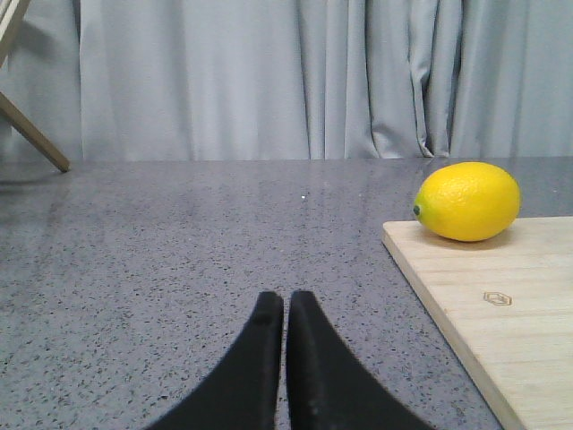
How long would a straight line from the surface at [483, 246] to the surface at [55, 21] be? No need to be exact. 658 mm
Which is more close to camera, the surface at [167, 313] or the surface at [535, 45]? the surface at [167, 313]
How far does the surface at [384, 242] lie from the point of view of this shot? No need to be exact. 402 mm
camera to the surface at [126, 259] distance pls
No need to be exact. 390 mm
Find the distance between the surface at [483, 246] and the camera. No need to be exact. 362 mm
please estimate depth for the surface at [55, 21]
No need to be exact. 661 mm
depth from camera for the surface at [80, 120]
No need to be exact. 711 mm
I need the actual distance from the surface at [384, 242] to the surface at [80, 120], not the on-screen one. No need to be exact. 547 mm
